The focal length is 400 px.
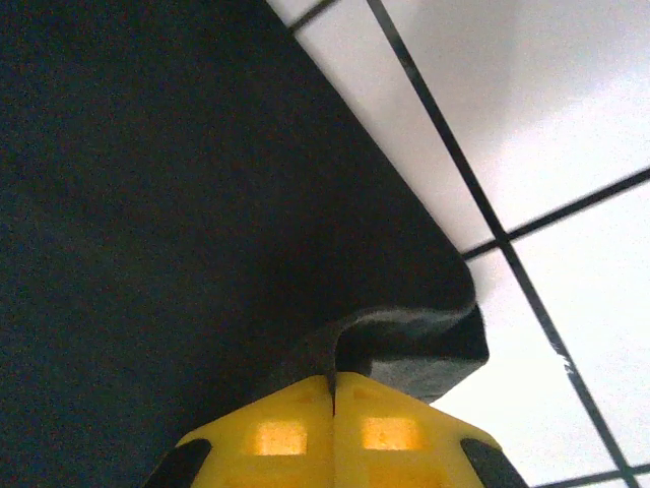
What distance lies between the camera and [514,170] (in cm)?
13.2

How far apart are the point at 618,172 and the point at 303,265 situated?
113 millimetres

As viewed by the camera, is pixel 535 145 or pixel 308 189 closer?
pixel 535 145

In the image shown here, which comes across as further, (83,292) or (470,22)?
(83,292)

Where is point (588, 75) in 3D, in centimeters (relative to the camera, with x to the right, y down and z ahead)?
(7.9, -5.2, 11.9)

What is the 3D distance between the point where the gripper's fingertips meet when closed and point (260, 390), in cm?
9.8

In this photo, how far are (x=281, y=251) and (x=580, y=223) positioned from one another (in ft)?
0.354

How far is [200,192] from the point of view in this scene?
16.5 cm

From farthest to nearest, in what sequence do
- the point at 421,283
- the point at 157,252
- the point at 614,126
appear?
the point at 157,252 → the point at 421,283 → the point at 614,126

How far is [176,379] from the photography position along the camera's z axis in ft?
0.625

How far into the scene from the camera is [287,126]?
152mm

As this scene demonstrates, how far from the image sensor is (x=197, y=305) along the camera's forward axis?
7.02 inches

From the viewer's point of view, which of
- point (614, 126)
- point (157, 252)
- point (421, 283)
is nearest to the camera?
point (614, 126)

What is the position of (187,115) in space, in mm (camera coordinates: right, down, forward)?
(-54, -52, 157)

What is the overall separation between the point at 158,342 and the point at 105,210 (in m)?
0.064

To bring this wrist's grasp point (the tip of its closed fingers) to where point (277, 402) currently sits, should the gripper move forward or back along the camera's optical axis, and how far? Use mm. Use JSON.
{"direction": "back", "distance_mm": 17}

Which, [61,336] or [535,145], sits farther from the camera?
[61,336]

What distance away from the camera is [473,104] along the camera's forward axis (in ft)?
0.427

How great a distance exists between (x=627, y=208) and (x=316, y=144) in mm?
105

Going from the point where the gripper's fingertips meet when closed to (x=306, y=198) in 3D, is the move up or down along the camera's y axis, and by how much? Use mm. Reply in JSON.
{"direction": "up", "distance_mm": 54}

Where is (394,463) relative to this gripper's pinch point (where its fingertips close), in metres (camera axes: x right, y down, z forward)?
(0.008, -0.004, -0.036)

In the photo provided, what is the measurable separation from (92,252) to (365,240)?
0.403 feet

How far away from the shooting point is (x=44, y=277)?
0.608 feet

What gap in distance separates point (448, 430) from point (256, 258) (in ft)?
0.387

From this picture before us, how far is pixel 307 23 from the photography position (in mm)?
138

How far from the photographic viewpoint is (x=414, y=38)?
0.426 ft

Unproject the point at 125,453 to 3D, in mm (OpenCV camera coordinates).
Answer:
(-103, 106, 206)
